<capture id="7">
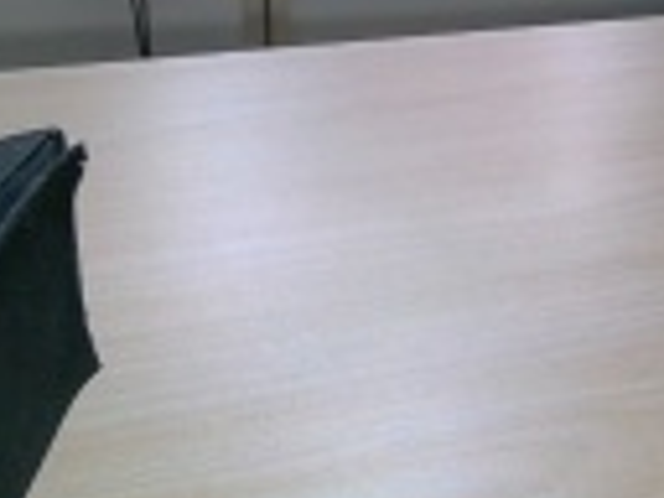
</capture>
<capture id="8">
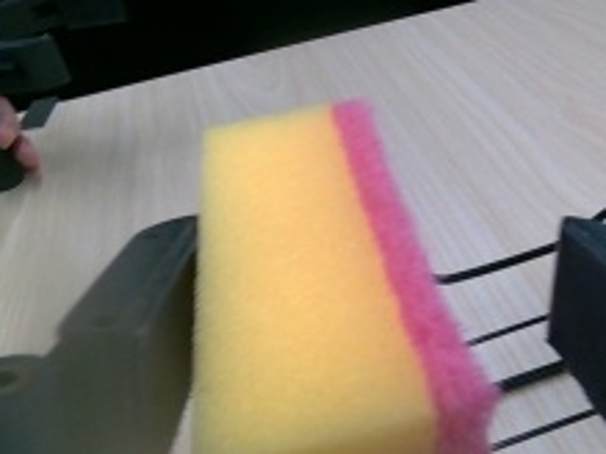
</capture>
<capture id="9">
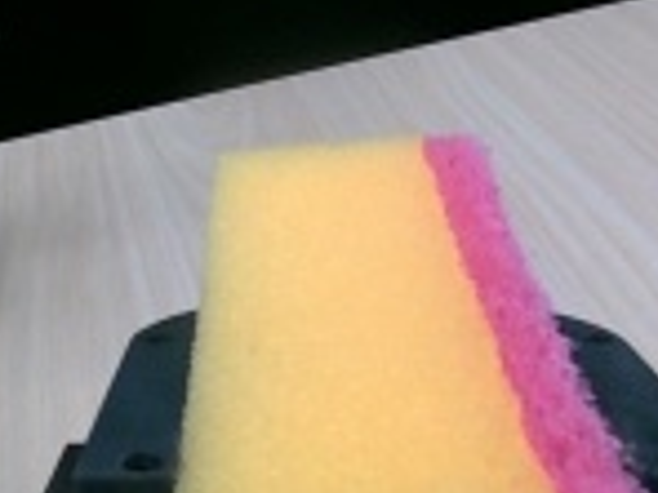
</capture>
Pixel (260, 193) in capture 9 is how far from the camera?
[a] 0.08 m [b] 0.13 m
a
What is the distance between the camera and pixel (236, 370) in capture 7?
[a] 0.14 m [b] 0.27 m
b
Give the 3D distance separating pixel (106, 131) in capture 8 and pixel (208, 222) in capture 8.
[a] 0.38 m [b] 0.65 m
a
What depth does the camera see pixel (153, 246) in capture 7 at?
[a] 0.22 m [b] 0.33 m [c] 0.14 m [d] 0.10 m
b
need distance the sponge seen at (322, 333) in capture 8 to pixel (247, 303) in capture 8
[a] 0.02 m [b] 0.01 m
b
